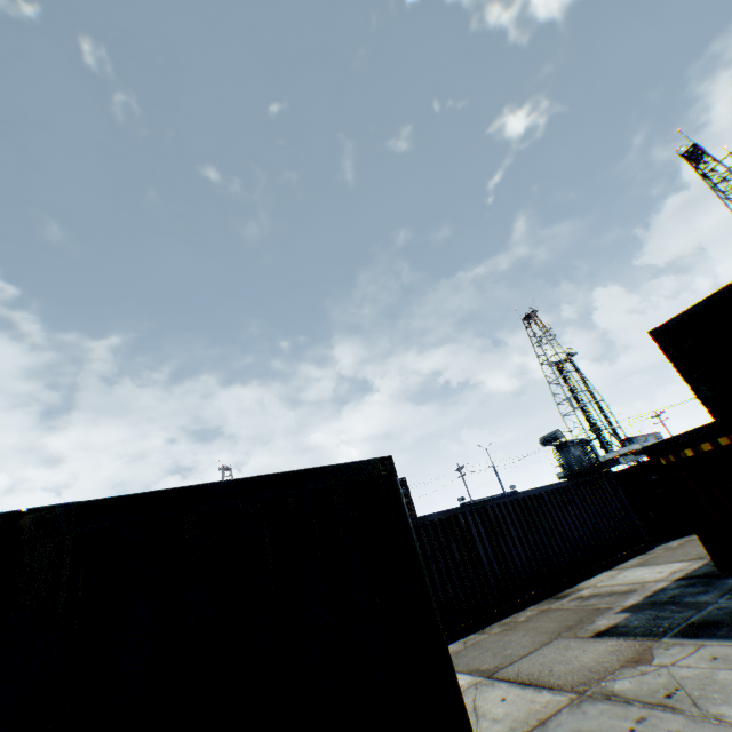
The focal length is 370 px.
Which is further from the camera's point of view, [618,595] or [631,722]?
[618,595]

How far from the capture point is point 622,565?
12.3 metres

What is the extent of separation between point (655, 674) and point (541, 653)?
91.1 inches

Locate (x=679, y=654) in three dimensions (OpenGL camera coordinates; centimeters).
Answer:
(443, -408, -517)

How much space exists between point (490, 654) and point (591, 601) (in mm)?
3554

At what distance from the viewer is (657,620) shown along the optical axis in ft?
21.9

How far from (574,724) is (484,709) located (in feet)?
4.75

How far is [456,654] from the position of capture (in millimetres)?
8102

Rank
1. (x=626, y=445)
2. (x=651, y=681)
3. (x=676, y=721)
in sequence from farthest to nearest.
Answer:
1. (x=626, y=445)
2. (x=651, y=681)
3. (x=676, y=721)

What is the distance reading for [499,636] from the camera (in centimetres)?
852

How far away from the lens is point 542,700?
5.03 m

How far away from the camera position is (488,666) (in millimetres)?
6867

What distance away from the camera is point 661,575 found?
9.57 metres

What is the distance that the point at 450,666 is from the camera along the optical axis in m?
2.68

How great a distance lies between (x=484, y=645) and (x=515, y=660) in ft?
5.29

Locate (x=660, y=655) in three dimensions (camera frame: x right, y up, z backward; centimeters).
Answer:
(427, -420, -530)

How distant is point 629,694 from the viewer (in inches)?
179

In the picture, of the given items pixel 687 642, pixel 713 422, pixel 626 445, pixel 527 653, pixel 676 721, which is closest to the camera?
pixel 676 721

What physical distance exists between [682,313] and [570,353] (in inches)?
2421

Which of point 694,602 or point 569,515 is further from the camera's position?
point 569,515

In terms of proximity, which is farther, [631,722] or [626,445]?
[626,445]

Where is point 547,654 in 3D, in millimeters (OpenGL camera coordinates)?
(3262, -5197, -6586)

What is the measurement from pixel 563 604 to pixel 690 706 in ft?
21.1
